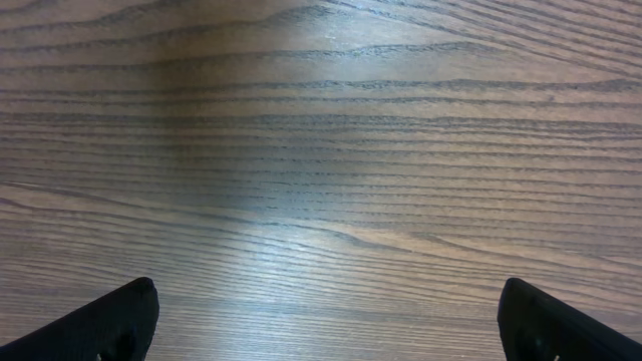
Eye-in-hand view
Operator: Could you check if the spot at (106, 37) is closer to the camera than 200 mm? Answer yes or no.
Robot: yes
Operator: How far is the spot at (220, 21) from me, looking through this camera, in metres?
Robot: Along the camera's viewing axis, the spot at (220, 21) is 0.154 m out.
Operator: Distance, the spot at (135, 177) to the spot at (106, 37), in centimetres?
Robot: The distance separating the spot at (135, 177) and the spot at (106, 37) is roughly 7.3 cm.
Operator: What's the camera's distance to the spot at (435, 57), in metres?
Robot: The estimated depth of the spot at (435, 57) from the camera is 0.170 m.
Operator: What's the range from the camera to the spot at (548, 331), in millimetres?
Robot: In camera coordinates, the spot at (548, 331) has a depth of 73 mm.
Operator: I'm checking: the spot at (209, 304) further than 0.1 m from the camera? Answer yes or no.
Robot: yes
